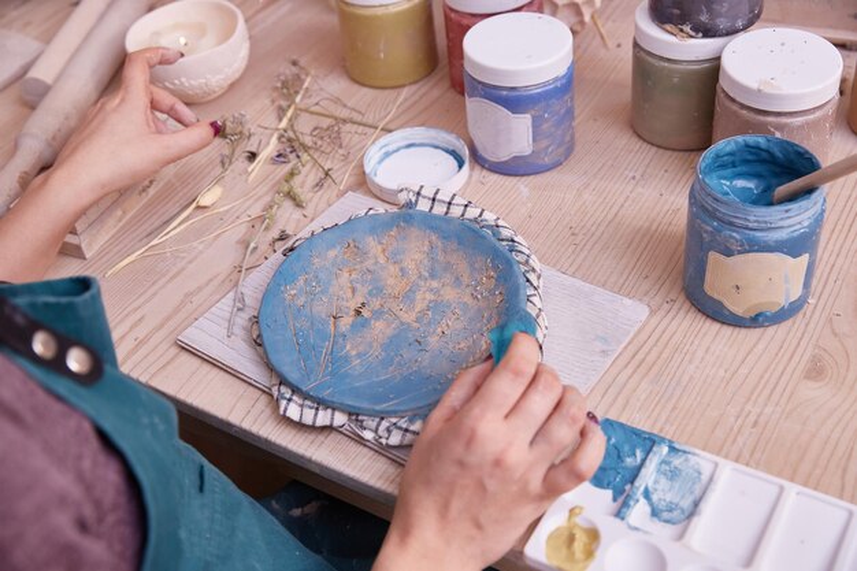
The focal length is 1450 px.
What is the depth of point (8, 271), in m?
0.94
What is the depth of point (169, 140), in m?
0.99
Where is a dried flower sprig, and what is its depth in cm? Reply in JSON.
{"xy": [263, 226], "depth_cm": 99.2}
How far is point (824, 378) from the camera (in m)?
0.84
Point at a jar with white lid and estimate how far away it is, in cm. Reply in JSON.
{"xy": [519, 92], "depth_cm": 95.1}
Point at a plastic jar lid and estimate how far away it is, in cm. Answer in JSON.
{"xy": [781, 70], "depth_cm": 89.8}
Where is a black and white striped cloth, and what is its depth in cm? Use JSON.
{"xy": [415, 423], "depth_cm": 83.2}
